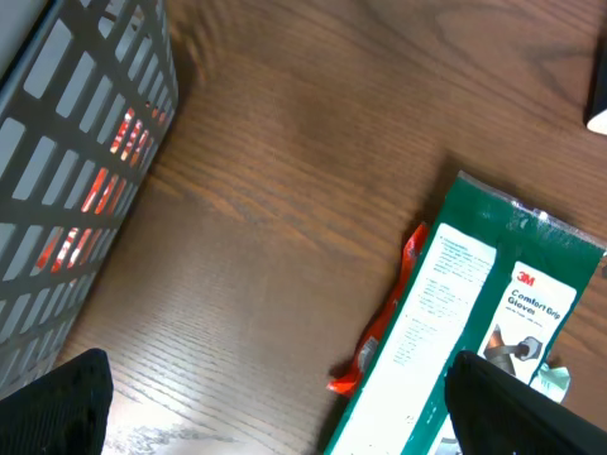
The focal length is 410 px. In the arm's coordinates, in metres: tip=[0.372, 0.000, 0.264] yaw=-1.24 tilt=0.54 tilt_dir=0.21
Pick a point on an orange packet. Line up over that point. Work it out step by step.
Orange packet: pixel (344, 384)
Spot straight below the gripper: (253, 290)
Error right in the image ≈ 0.081 m
Error up in the image ≈ -0.082 m
Image right, in the arm's axes = (cos(yaw), sin(yaw)) = (cos(-1.24), sin(-1.24)) = (0.325, -0.946)
Image up, in the arm's axes = (-sin(yaw), cos(yaw)) = (0.946, 0.325)
Move = error right · image right + error up · image up = 0.081 · (0.325, -0.946) + (-0.082) · (0.946, 0.325) = (-0.051, -0.103) m
Goal = tip + move = (0.372, 0.000) + (-0.051, -0.103) = (0.321, -0.103) m
Distance to move = √((-0.051)² + (-0.103)²) = 0.115 m
Lined up already (within 0.02 m)? 0.115 ≥ 0.02, so no
